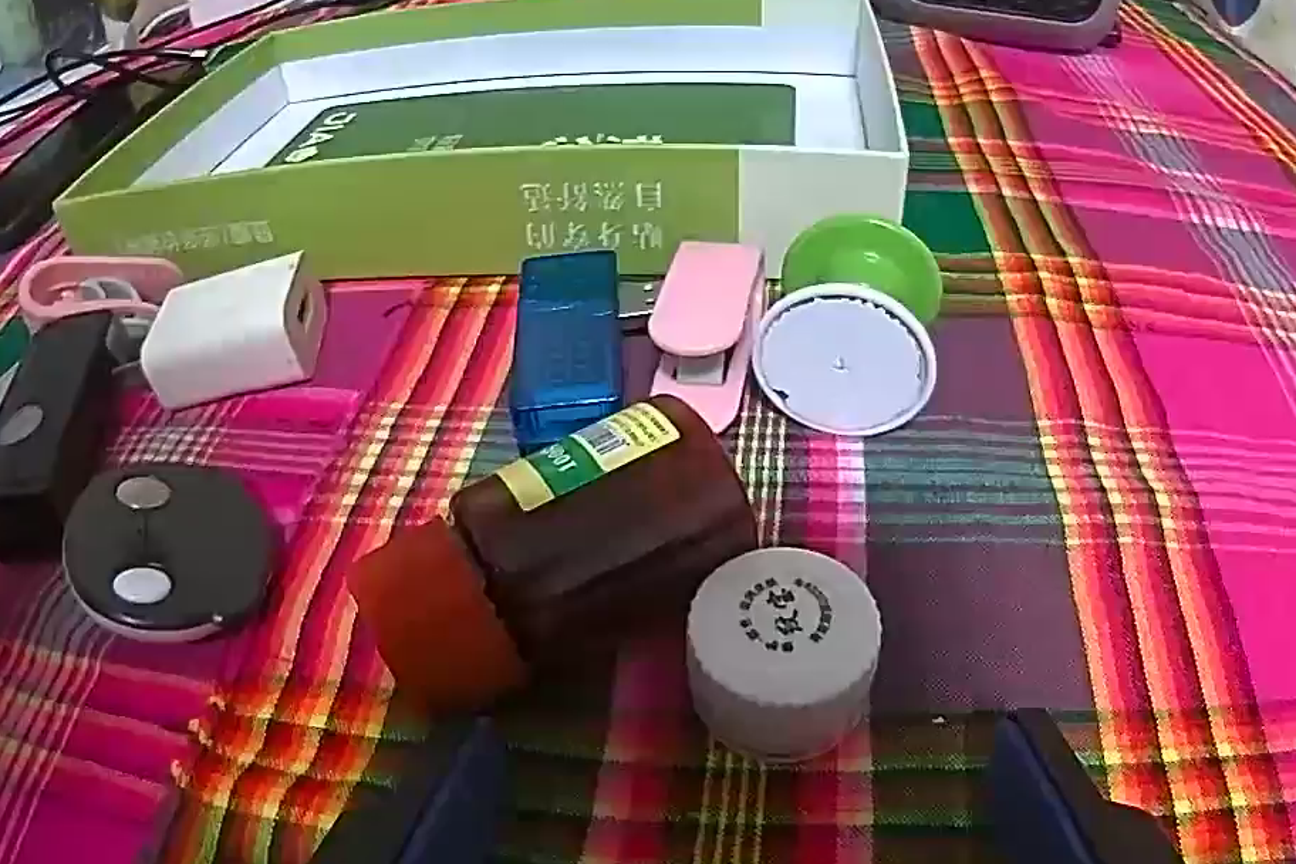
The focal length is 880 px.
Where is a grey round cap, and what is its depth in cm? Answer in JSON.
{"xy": [782, 651], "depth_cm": 11.5}
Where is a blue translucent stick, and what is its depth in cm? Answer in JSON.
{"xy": [571, 367], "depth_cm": 16.1}
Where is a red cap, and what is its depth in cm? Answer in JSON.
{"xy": [438, 620], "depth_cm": 11.1}
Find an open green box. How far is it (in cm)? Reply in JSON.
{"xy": [405, 206], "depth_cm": 19.1}
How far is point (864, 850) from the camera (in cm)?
11.2
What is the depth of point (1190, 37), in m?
0.402
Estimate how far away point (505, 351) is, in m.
0.187
